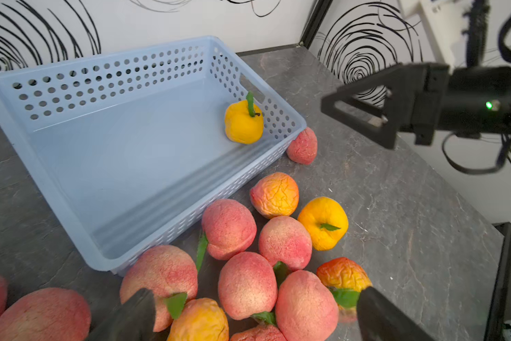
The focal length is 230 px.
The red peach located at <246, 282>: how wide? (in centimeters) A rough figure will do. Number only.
6
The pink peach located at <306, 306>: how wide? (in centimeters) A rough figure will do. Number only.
7
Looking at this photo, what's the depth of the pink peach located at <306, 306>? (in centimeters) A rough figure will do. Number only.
24
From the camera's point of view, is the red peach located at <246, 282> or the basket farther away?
basket
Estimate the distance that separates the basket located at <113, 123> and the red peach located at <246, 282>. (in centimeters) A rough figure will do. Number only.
30
